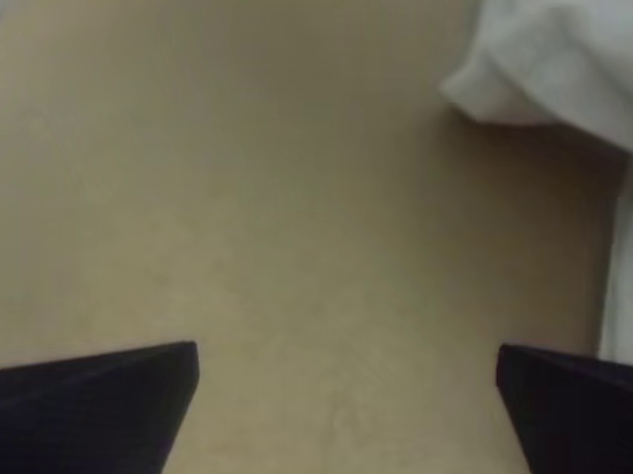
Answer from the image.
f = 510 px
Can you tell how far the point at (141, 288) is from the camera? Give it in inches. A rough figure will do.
9

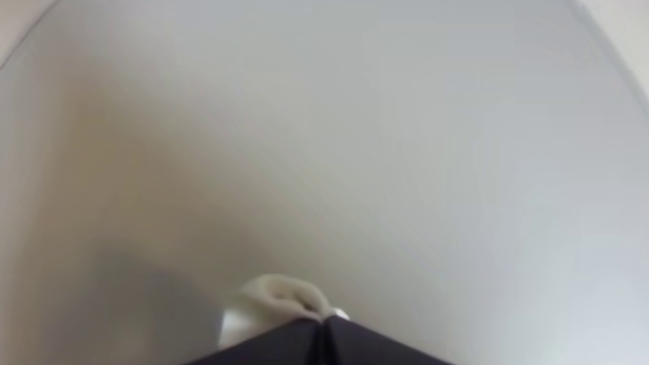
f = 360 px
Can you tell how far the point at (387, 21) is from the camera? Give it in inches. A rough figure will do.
13

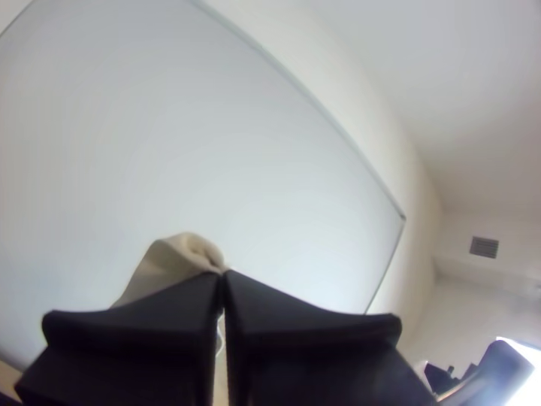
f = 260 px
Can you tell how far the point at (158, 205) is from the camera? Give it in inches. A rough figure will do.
25

